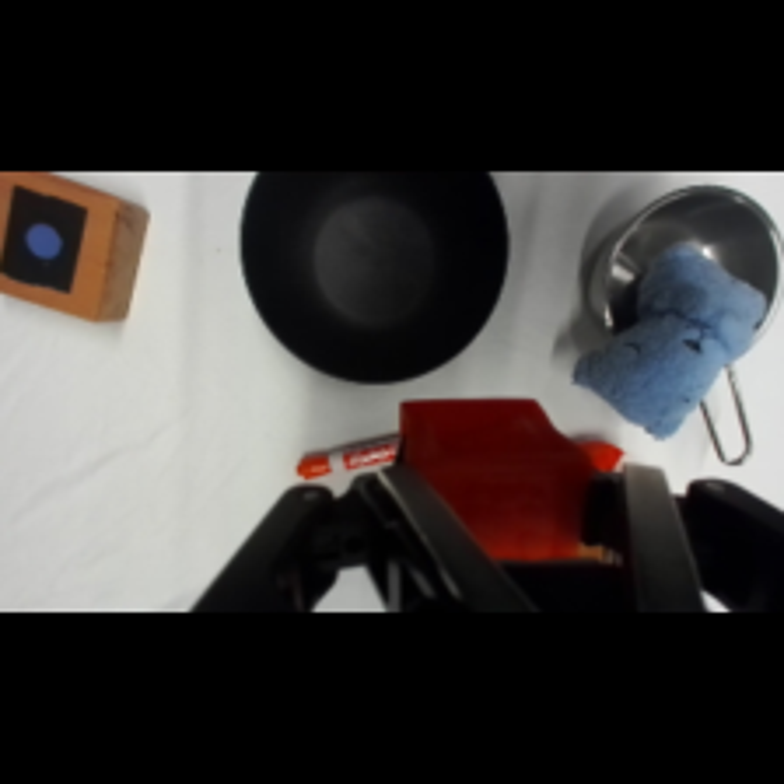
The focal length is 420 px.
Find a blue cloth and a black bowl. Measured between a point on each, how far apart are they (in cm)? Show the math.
Blue cloth: pixel (698, 320), depth ≈ 26.6 cm
Black bowl: pixel (362, 274), depth ≈ 33.6 cm
Difference in the image plane ≈ 22.2 cm
Depth difference = 33.6 − 26.6 = 7.0 cm
Distance = √(difference in the image plane² + depth difference²) = √(22.2² + 7.0²) = 23.3 cm
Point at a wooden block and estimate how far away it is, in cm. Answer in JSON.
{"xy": [68, 246], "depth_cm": 29.1}
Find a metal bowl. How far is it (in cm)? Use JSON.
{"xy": [729, 229], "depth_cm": 31.8}
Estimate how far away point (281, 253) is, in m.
0.311
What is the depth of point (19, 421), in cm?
34.8
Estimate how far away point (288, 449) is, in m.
0.364
